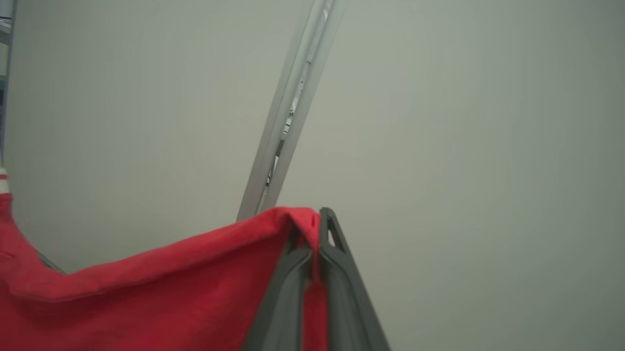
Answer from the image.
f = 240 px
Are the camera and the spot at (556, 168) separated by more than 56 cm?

no

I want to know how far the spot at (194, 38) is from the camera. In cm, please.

55.7

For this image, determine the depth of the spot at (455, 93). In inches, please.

15.9

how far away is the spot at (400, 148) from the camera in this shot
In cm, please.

43.6

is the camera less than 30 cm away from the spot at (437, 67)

no

